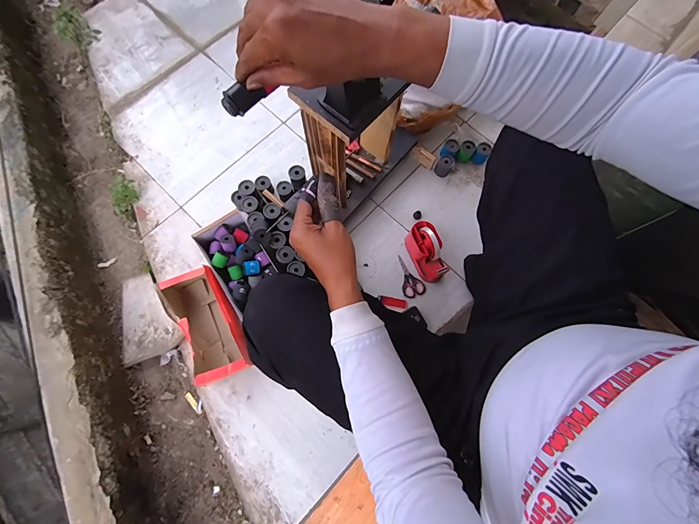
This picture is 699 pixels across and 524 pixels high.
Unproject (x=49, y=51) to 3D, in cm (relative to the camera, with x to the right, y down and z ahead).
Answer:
(-103.9, -72.7, 112.0)

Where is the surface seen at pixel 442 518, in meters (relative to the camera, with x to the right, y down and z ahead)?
(0.087, 0.240, 0.302)

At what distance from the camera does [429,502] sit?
31.9cm

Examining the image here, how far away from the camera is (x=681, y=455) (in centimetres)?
21.4

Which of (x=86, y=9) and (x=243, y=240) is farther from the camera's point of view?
(x=86, y=9)

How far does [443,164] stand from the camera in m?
0.931

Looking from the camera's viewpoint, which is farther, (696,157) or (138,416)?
(138,416)

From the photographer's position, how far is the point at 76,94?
107.3cm

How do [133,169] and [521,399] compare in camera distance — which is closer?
[521,399]

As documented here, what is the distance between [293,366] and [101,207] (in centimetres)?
87.5

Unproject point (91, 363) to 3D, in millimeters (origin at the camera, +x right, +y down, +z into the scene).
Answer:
(-590, 232, 742)

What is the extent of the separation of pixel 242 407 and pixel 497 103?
80.2 centimetres

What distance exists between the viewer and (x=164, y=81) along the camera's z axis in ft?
3.413

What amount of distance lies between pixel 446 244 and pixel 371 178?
285 millimetres

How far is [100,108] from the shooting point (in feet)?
3.425

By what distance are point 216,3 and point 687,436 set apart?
1.551m

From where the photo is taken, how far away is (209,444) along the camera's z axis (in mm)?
802

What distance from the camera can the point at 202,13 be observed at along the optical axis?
112.7 cm

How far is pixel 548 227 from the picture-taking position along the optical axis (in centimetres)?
55.6

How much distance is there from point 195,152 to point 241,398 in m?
0.719

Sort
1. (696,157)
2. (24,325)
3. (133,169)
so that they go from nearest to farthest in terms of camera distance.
1. (696,157)
2. (24,325)
3. (133,169)

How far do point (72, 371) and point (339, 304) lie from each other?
0.670m

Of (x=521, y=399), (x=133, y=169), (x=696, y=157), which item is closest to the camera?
(x=696, y=157)
